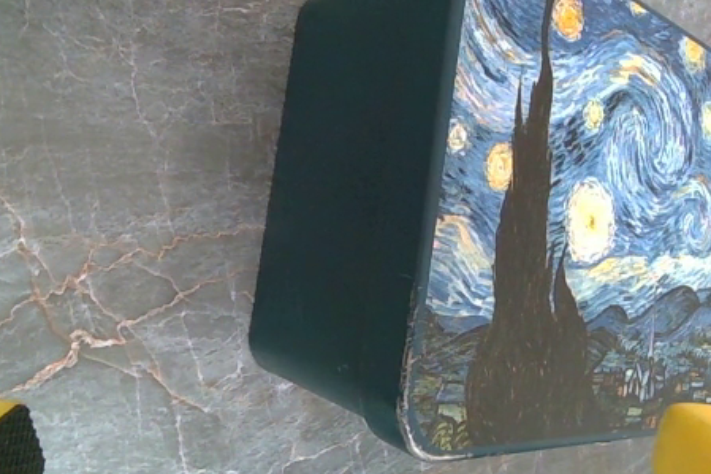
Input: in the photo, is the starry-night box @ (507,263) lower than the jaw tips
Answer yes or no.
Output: no
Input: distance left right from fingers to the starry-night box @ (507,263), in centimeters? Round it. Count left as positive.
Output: -4
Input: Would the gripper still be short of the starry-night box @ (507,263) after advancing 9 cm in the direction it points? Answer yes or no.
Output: no
